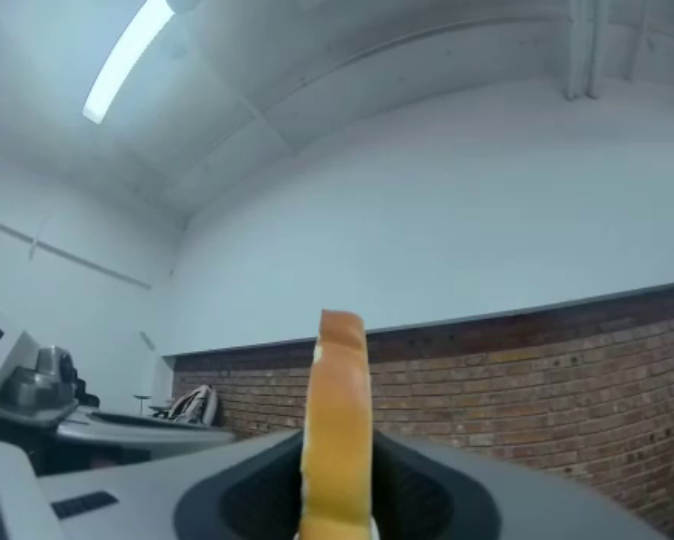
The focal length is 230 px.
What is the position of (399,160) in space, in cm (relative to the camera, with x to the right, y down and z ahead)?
(37.1, -68.2, 139.2)

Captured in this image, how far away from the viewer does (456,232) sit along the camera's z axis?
1027 millimetres

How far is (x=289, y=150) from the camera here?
1.923 m

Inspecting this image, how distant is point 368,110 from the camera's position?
168.4 cm

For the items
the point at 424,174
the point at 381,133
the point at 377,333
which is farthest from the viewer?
the point at 381,133

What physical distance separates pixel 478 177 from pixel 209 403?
2112 millimetres

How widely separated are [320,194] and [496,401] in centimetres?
152.9

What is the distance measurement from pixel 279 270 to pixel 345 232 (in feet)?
1.544

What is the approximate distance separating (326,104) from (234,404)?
88.64 inches

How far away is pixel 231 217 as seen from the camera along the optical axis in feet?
6.715

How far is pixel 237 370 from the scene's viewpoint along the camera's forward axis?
4.850 ft

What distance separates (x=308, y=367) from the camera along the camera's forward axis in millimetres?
1233

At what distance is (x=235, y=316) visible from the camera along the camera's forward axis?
148.7cm

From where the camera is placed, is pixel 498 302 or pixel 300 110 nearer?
pixel 498 302

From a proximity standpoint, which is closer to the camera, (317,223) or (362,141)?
(317,223)

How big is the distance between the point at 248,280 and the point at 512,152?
1.781m

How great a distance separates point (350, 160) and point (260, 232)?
2.653 feet

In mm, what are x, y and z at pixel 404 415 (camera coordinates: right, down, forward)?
(304, 648, 895)

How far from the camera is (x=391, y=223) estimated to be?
3.970 feet

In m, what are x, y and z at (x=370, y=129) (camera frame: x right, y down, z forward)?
(0.231, -1.049, 1.662)

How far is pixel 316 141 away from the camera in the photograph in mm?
1918

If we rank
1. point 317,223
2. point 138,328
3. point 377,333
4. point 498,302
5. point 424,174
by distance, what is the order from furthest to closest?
1. point 138,328
2. point 317,223
3. point 424,174
4. point 377,333
5. point 498,302

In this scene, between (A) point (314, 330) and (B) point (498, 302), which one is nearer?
(B) point (498, 302)
